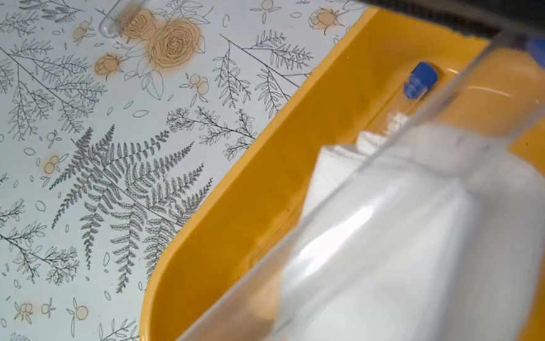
The range from the camera to pixel [77, 30] is 370 millimetres.
For pixel [334, 40] versus pixel [292, 165], closer to the camera is pixel [292, 165].
From the camera's viewpoint, the closer of pixel [99, 144] and pixel [23, 9] is pixel [99, 144].
Pixel [52, 302] sits 299 millimetres from the camera.
